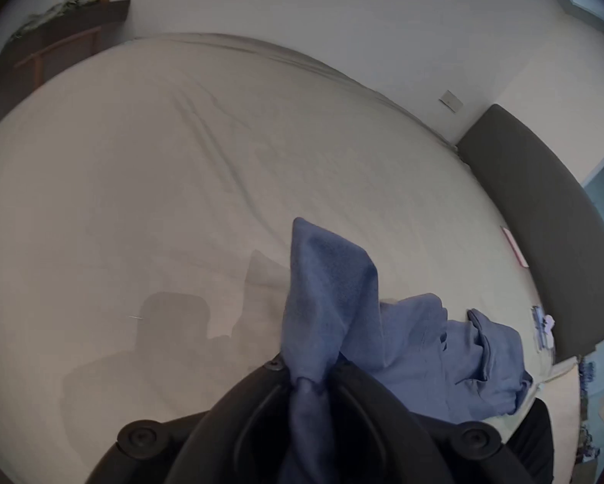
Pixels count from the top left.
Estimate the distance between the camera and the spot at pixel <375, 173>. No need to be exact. 361 mm
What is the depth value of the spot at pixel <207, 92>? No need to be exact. 316 mm
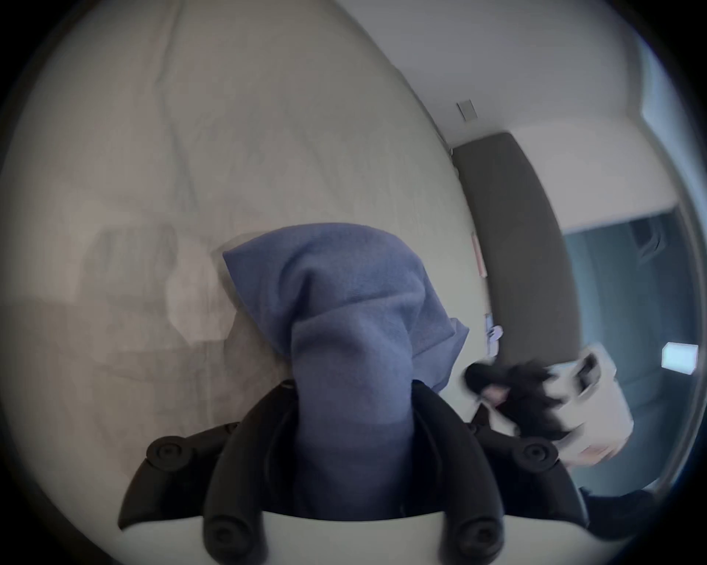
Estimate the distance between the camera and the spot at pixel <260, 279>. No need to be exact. 80 mm
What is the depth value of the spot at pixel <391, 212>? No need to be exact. 216 mm
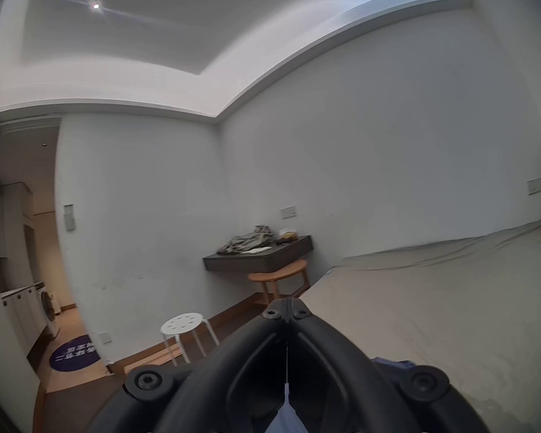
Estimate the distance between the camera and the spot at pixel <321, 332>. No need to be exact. 74 mm
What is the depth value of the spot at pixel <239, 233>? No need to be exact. 2398 mm
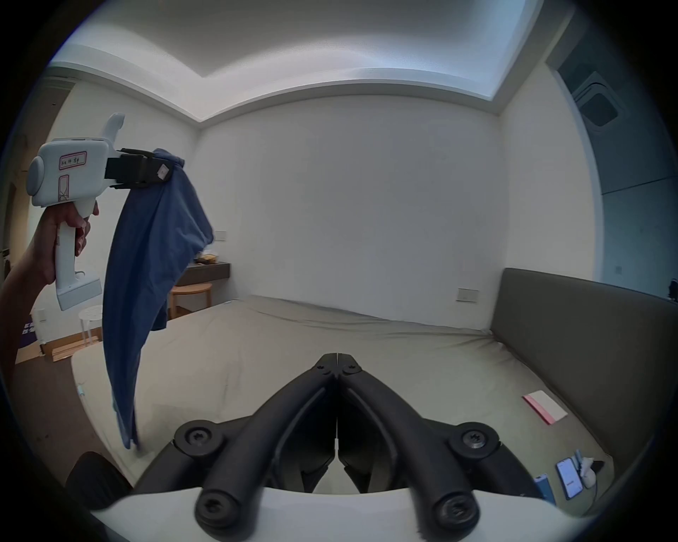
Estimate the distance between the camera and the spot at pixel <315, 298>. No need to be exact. 1544 mm
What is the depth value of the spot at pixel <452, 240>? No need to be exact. 1279 mm
